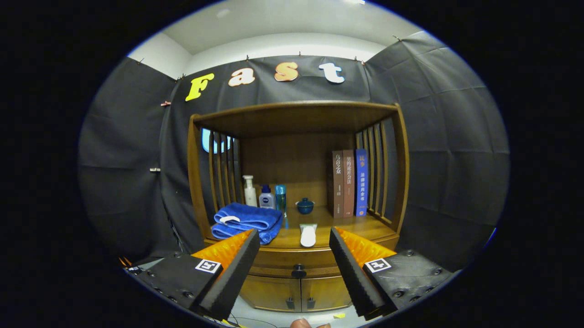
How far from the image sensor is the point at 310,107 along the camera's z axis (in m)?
0.308

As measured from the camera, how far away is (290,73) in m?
0.997

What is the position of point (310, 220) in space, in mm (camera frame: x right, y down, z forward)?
(52, 199, 489)

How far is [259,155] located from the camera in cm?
64.5

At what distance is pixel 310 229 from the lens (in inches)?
14.45

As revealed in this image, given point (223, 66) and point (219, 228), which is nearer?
point (219, 228)

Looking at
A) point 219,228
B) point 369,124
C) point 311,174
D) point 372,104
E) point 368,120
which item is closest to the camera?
point 372,104

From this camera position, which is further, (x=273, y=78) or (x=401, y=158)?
(x=273, y=78)

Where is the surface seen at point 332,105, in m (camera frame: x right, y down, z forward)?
(0.081, -0.165, 0.297)

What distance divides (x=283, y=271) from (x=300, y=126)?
0.512 m

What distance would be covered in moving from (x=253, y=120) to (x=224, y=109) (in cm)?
81.7

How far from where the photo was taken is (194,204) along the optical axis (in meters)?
0.314

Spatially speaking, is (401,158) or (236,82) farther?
(236,82)

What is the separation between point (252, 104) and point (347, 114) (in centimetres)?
86.6

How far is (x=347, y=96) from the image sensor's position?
0.984 meters

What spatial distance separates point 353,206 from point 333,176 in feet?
0.464

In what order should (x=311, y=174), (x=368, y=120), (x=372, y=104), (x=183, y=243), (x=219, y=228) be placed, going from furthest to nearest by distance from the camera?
(x=183, y=243) → (x=311, y=174) → (x=368, y=120) → (x=219, y=228) → (x=372, y=104)

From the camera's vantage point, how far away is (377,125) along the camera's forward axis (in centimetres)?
42.8

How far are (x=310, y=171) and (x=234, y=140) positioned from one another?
1.220ft

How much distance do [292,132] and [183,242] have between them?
1.442 m

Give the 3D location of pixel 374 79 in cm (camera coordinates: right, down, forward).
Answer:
(69.2, -91.2, 93.4)

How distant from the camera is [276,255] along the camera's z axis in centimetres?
30.1

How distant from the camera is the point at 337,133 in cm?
62.4
